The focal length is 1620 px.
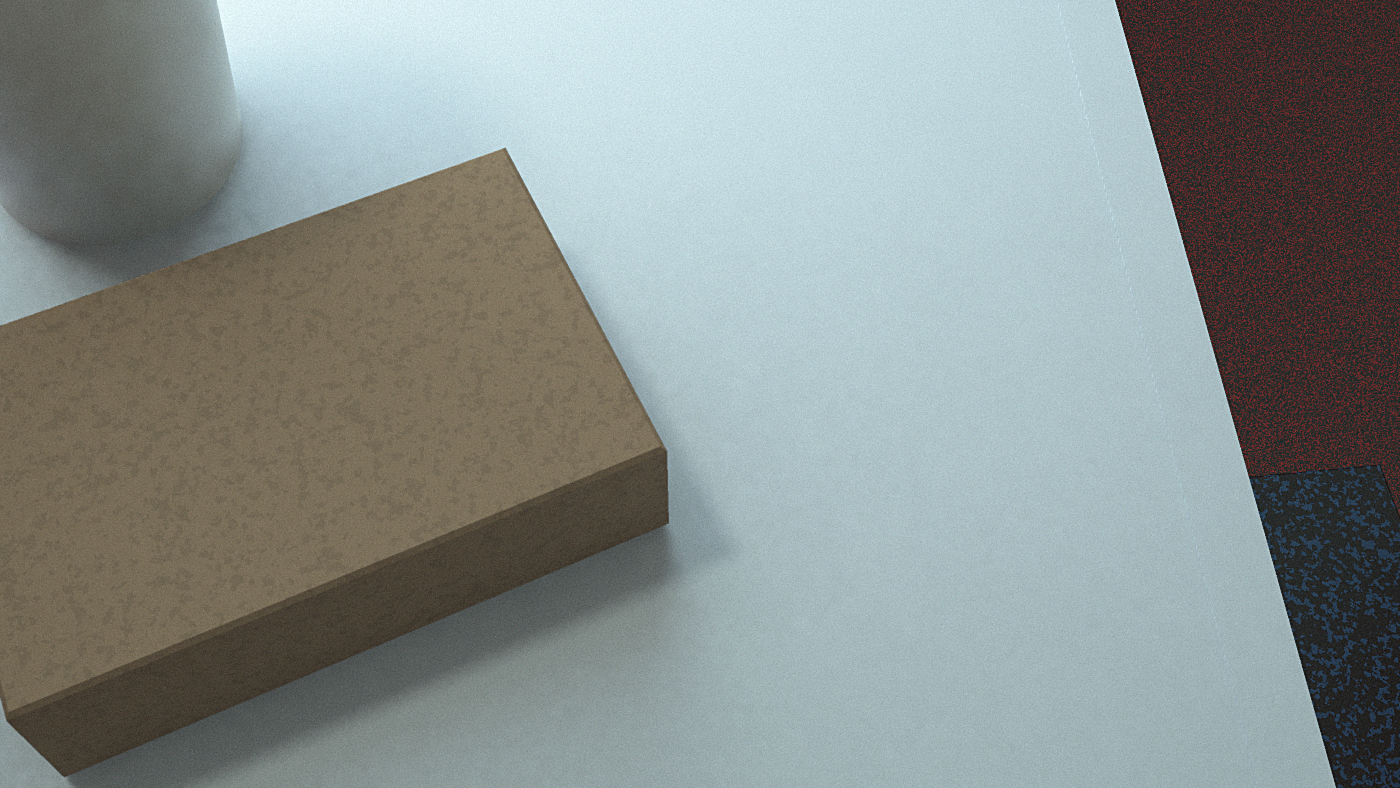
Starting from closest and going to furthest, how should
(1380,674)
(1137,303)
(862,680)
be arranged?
(862,680)
(1137,303)
(1380,674)

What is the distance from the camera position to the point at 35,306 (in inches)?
11.39

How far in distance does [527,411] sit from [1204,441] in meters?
0.116

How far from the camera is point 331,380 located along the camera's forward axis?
251mm

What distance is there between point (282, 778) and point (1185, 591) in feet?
0.475

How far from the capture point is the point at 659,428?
0.908 ft

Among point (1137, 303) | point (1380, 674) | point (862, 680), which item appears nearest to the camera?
point (862, 680)

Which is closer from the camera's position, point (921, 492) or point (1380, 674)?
point (921, 492)

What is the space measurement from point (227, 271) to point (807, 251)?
0.336ft

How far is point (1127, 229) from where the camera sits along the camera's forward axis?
0.299m

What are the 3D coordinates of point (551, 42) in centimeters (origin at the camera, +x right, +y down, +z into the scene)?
(-3.0, -7.0, 32.3)

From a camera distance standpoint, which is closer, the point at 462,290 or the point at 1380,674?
the point at 462,290

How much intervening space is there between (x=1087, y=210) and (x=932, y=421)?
56mm

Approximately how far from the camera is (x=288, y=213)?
0.301 m

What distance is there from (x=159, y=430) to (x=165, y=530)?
0.017 meters

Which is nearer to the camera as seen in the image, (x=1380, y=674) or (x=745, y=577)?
(x=745, y=577)

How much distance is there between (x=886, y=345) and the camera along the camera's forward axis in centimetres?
28.6

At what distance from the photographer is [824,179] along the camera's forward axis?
0.306m

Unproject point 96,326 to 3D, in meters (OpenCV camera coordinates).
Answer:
(-0.095, -0.011, 0.256)

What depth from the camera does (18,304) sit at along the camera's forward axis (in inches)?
11.40

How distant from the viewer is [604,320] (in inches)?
11.36

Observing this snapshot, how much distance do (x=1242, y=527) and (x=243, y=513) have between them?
0.523ft

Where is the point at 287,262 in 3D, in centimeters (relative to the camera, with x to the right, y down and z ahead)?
(-6.7, -2.1, 26.3)
